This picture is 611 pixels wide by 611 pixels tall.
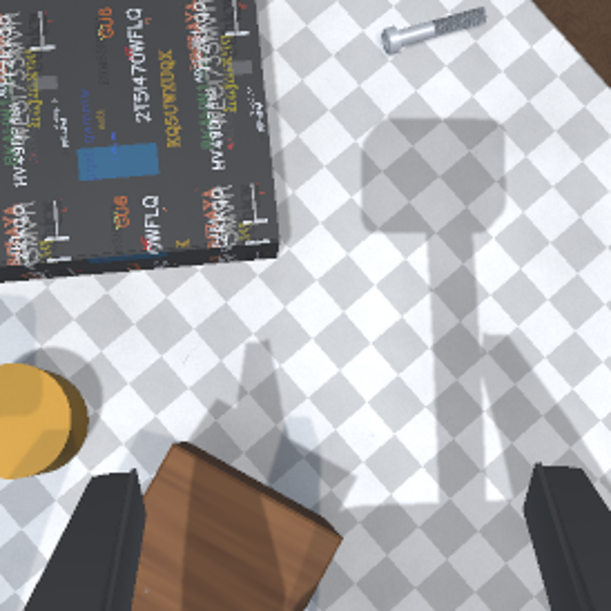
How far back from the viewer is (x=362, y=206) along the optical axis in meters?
0.291

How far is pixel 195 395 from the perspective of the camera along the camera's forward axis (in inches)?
10.86

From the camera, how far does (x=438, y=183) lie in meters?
0.295

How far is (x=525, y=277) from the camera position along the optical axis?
29.1 cm

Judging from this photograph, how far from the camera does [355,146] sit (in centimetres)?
29.5

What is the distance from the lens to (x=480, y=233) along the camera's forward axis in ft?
0.961

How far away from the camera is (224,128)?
265mm

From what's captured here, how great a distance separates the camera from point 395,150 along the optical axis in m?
0.295
